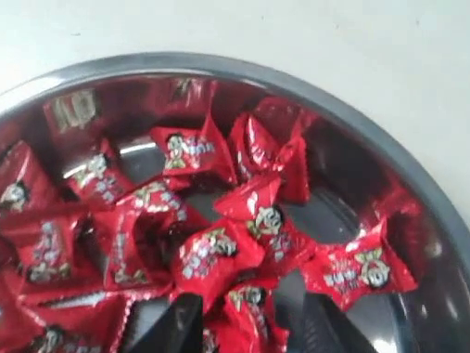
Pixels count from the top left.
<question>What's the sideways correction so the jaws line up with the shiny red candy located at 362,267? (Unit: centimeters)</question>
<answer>right by 4.2 centimeters</answer>
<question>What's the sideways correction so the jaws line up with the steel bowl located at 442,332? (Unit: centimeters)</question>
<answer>right by 7.1 centimeters</answer>
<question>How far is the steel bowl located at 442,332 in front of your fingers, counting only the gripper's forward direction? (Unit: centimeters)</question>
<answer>4.4 centimeters</answer>
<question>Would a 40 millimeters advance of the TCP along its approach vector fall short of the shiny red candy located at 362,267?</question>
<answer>yes</answer>
